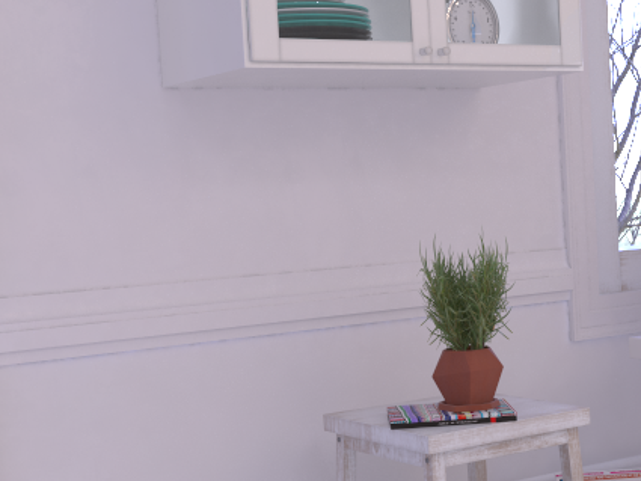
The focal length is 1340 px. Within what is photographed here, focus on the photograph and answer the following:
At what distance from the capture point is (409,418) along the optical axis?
2576 mm

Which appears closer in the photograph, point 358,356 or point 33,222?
point 33,222

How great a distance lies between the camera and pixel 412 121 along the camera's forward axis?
10.3ft

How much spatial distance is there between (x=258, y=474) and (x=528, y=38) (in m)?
1.11

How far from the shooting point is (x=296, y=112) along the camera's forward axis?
9.84ft

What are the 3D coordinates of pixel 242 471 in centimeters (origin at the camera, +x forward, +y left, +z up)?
(293, 17, -50)

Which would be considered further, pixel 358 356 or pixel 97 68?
pixel 358 356

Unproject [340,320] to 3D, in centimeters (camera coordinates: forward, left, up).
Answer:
(304, -5, -18)

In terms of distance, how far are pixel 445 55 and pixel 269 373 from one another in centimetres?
81

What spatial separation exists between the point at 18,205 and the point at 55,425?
0.44m

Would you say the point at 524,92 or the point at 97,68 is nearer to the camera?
the point at 97,68

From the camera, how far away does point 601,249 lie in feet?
11.4

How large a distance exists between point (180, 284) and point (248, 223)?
21 centimetres

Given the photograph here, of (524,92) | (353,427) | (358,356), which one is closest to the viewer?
(353,427)

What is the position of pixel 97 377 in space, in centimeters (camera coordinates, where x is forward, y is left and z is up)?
(277, 45, -28)

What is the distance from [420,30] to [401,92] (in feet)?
1.50

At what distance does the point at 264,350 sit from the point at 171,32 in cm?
71

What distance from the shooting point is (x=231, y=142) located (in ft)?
9.59

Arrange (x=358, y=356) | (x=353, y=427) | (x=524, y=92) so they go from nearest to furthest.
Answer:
(x=353, y=427) < (x=358, y=356) < (x=524, y=92)

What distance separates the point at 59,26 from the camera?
108 inches

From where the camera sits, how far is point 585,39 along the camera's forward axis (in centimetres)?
341

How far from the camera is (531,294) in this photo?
3.31 meters

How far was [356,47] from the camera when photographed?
2615 mm
